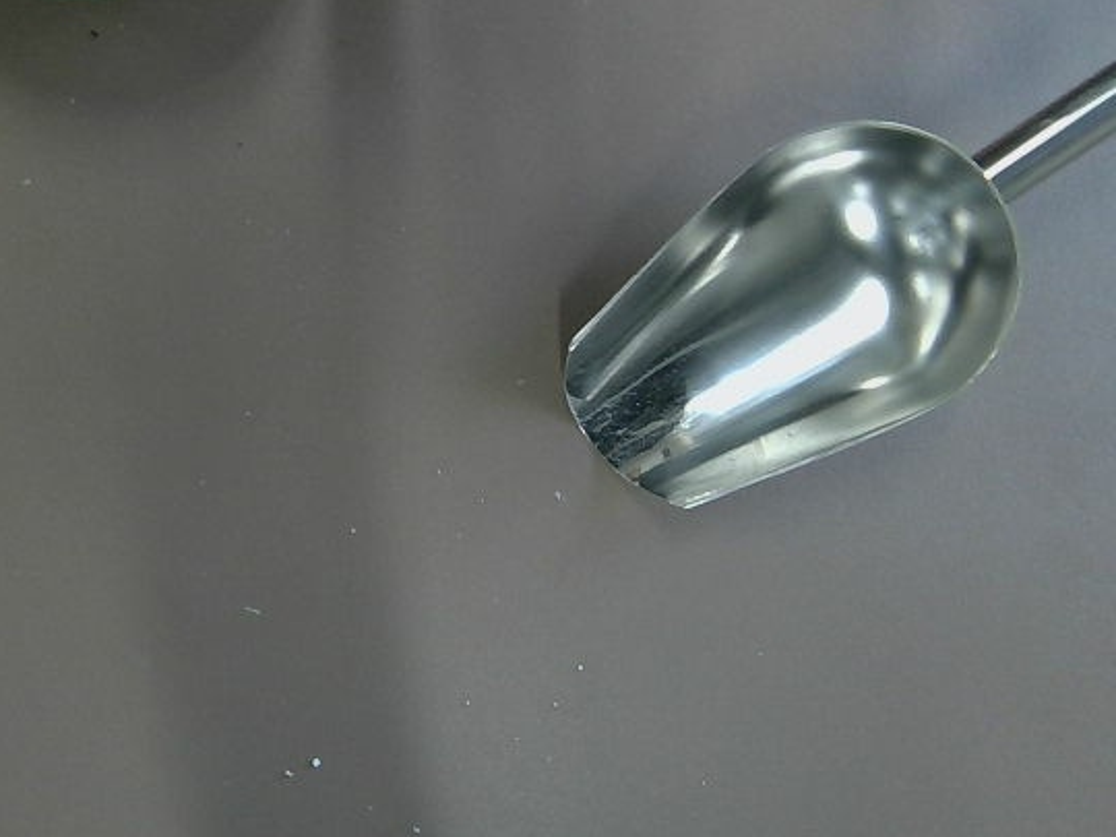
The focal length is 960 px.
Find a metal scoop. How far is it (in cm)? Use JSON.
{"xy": [842, 290], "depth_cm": 31.4}
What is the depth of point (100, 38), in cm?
34.4
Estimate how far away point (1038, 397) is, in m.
0.341
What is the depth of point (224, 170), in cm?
34.4
